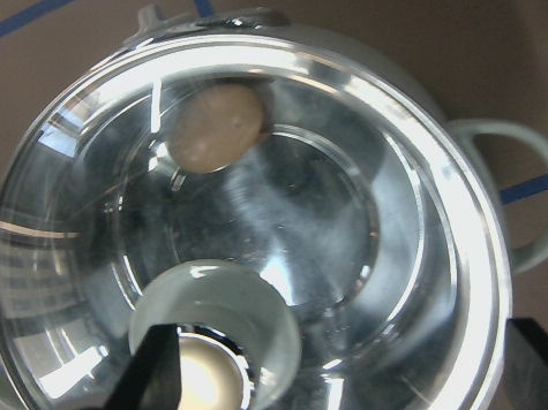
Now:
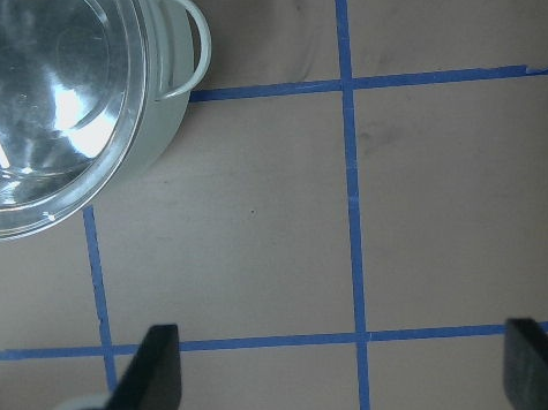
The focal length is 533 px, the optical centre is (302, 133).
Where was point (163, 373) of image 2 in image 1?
on the gripper
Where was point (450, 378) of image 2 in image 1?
out of view
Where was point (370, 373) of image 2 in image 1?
out of view
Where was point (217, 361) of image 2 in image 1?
out of view
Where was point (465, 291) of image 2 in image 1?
out of view
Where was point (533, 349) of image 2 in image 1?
on the gripper
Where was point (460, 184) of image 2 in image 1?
out of view
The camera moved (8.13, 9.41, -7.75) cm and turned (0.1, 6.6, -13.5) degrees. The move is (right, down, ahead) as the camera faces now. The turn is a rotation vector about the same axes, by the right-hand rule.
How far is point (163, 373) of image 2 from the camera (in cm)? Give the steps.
In image 1: it moves with the camera, so can't triangulate
Estimated depth: about 12.7 cm
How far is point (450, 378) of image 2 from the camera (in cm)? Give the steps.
In image 1: out of view, so can't triangulate
Estimated depth: about 50.5 cm
